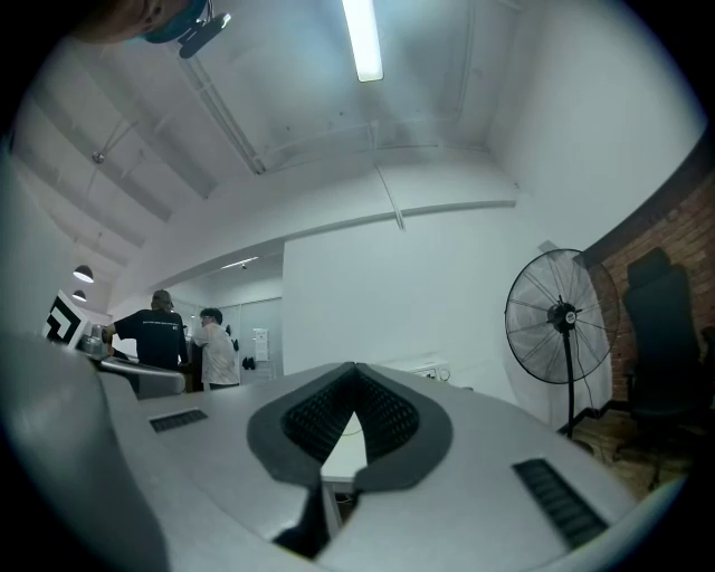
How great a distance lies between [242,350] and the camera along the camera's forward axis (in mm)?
3111

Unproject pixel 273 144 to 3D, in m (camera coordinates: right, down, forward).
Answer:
(-1.014, -1.654, 1.546)

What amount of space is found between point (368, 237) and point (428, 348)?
0.921 m

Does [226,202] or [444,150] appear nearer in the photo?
[444,150]

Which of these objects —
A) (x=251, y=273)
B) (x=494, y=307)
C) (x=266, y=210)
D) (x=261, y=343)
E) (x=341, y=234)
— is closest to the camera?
(x=494, y=307)

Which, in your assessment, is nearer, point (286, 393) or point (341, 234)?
point (286, 393)

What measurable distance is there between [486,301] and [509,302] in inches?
8.18

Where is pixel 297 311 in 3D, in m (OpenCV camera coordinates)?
(-0.447, 0.206, 1.196)

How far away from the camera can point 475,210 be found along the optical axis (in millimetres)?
1267

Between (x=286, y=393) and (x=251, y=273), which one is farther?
(x=251, y=273)

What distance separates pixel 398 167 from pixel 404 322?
4.955 feet

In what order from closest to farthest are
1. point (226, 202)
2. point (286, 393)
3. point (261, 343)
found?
1. point (286, 393)
2. point (226, 202)
3. point (261, 343)

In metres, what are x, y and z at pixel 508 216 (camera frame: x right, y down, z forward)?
(1.403, -0.626, 1.199)

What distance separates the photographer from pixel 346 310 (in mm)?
1146

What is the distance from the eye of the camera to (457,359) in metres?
0.925

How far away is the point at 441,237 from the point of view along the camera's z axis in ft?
4.013

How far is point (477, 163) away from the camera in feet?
4.572

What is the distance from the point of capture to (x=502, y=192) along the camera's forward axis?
1.229m

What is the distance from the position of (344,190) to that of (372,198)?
0.301m

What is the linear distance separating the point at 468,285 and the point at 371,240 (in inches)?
31.38

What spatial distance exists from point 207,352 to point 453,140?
11.810 feet

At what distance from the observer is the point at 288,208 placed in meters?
1.515

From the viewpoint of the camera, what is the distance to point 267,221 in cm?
150.3
